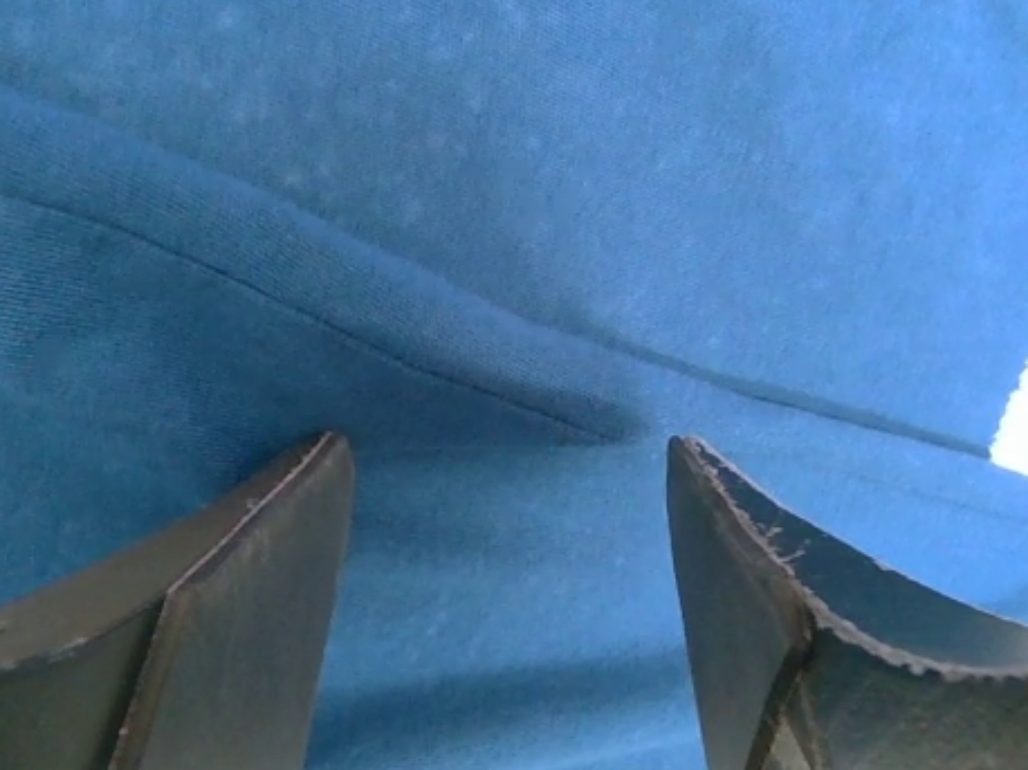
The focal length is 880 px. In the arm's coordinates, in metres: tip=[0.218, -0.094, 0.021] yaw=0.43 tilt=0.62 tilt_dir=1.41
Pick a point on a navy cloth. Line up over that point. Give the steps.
Navy cloth: at (506, 124)
Going straight down, the gripper lands at: (490, 434)
Error right in the image ≈ 0.004 m
Error up in the image ≈ 0.054 m
Image right, in the arm's axes = (cos(yaw), sin(yaw)) = (cos(0.43), sin(0.43)) = (0.909, 0.417)
Image up, in the arm's axes = (-sin(yaw), cos(yaw)) = (-0.417, 0.909)
Move = error right × image right + error up × image up = 0.004 × (0.909, 0.417) + 0.054 × (-0.417, 0.909) = (-0.019, 0.051) m
Target = tip + move = (0.218, -0.094) + (-0.019, 0.051) = (0.199, -0.043) m
Distance to move = √((-0.019)² + 0.051²) = 0.054 m
Lined up before the move (within 0.02 m)? 0.054 ≥ 0.02, so no
